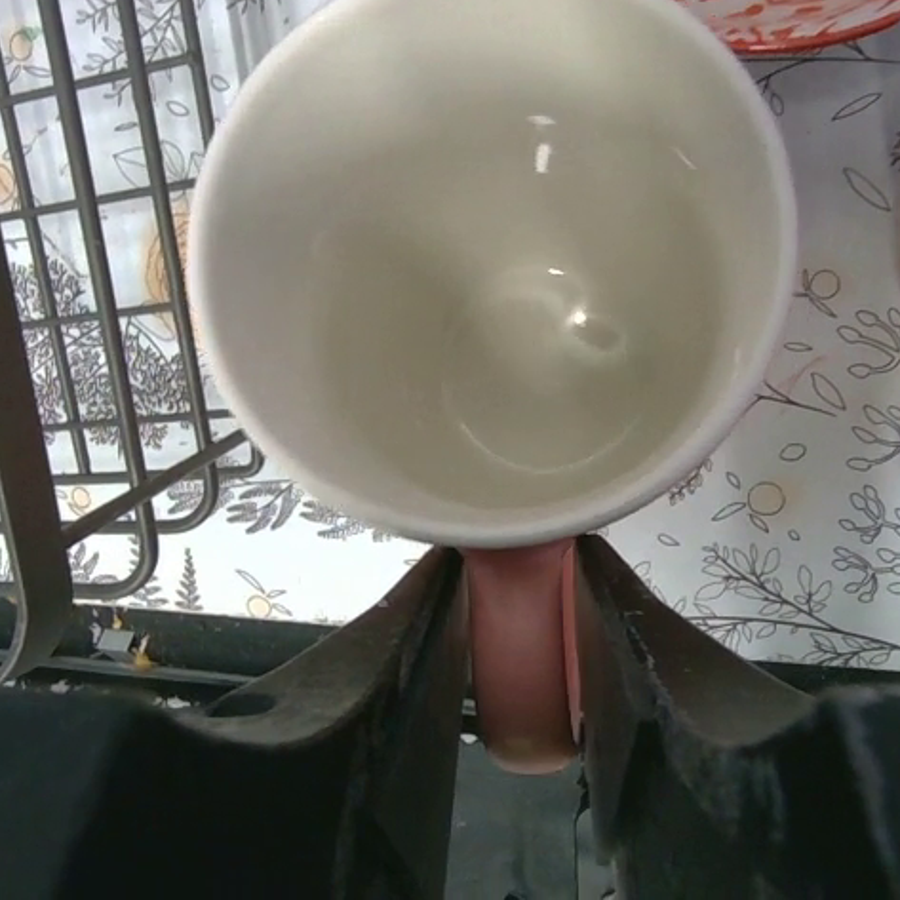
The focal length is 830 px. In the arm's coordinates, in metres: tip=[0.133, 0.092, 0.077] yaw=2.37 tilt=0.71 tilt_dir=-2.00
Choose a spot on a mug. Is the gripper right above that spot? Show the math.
Mug: at (491, 238)
Going straight down, the gripper lands at: (520, 553)
Error right in the picture ≈ -0.008 m
Error up in the picture ≈ 0.056 m
Picture right, in the arm's axes = (cos(yaw), sin(yaw)) = (cos(2.37), sin(2.37)) = (-0.717, 0.697)
Picture up, in the arm's axes = (-sin(yaw), cos(yaw)) = (-0.697, -0.717)
Move = error right * picture right + error up * picture up = -0.008 * (-0.717, 0.697) + 0.056 * (-0.697, -0.717) = (-0.033, -0.046) m
New position = tip + move = (0.133, 0.092) + (-0.033, -0.046) = (0.100, 0.046) m
Distance to move = sqrt((-0.033)^2 + (-0.046)^2) = 0.057 m
Lined up (within 0.02 m)? 0.057 >= 0.02, so no
